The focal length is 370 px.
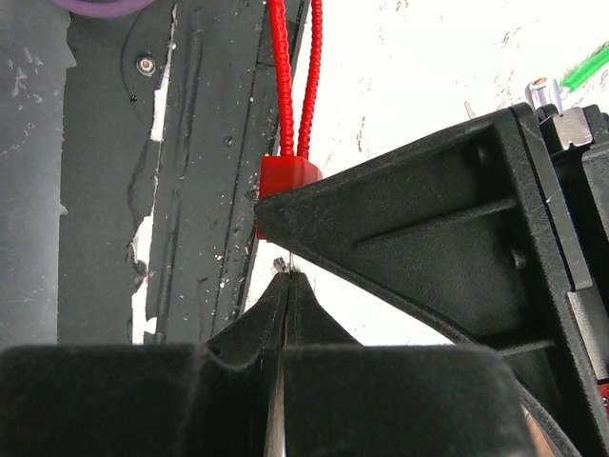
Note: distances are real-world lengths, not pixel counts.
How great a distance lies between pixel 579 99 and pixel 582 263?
1.250 feet

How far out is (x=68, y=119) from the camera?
9.85 inches

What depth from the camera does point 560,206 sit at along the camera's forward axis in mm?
92

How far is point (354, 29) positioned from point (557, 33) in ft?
0.674

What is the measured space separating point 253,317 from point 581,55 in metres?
0.432

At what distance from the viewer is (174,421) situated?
0.031m

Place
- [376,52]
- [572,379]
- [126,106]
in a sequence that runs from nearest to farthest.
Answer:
[572,379]
[126,106]
[376,52]

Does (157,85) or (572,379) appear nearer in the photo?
(572,379)

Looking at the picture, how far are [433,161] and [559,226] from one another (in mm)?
37

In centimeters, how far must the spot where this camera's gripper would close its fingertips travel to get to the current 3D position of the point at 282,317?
5.2

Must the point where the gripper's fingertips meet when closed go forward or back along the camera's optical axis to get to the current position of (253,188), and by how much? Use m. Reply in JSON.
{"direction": "forward", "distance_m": 0.161}

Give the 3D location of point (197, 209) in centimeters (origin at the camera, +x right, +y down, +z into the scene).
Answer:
(-8.8, -1.7, 30.0)

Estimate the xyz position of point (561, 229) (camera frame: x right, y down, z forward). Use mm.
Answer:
(63, 0, 92)

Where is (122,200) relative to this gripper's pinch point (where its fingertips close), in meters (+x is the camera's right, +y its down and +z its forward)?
(-0.132, -0.042, 0.128)

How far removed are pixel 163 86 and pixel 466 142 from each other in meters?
0.225

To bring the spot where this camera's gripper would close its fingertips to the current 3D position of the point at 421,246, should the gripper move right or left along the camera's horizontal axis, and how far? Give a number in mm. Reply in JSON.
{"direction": "right", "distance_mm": 41}

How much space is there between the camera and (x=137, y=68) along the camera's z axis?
252mm

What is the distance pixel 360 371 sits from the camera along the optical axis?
3.2 centimetres

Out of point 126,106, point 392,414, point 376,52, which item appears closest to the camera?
point 392,414

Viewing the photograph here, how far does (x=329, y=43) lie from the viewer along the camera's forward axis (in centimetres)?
28.6

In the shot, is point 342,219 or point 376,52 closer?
point 342,219

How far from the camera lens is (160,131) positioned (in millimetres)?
270

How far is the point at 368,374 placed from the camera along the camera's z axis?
0.105ft

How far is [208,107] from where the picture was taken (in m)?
0.277

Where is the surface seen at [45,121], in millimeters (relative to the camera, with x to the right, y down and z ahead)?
(-175, -73, 247)

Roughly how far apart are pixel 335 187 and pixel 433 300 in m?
0.046
